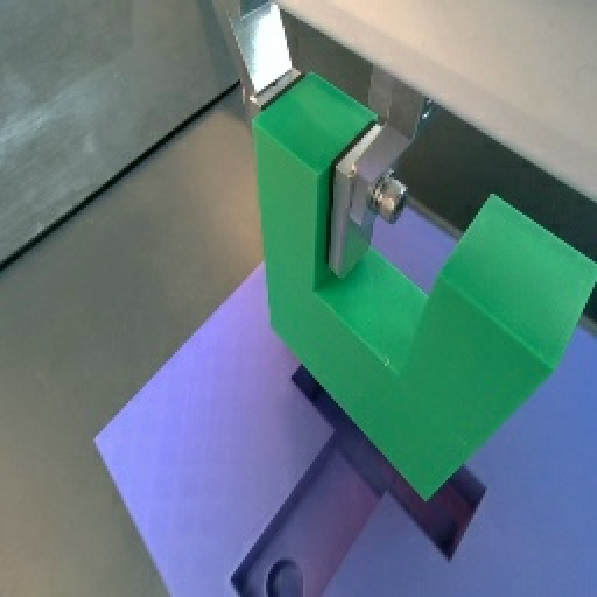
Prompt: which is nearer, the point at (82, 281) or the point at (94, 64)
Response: point at (82, 281)

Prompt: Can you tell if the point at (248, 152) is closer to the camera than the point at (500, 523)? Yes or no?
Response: No

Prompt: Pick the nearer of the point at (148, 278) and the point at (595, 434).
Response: point at (595, 434)

